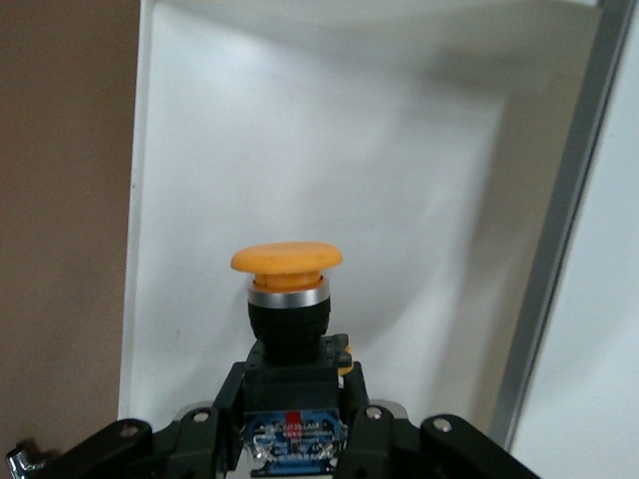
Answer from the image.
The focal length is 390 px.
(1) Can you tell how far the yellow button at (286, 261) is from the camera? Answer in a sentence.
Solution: Seen from the camera, the yellow button at (286, 261) lies at a depth of 130 millimetres.
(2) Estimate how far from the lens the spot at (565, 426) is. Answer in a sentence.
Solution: The distance between the lens and the spot at (565, 426) is 127 millimetres.
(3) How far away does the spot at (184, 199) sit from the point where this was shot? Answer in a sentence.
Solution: In camera coordinates, the spot at (184, 199) has a depth of 169 millimetres.
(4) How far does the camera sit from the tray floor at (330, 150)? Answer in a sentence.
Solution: The tray floor at (330, 150) sits 171 millimetres from the camera.
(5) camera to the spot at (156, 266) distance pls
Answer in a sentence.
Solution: The camera depth at the spot at (156, 266) is 173 millimetres.
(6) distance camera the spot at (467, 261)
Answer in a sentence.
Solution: Measured from the camera, the spot at (467, 261) is 185 millimetres away.
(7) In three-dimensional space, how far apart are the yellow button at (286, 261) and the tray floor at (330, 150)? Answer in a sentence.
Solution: The real-world distance between the yellow button at (286, 261) and the tray floor at (330, 150) is approximately 65 millimetres.
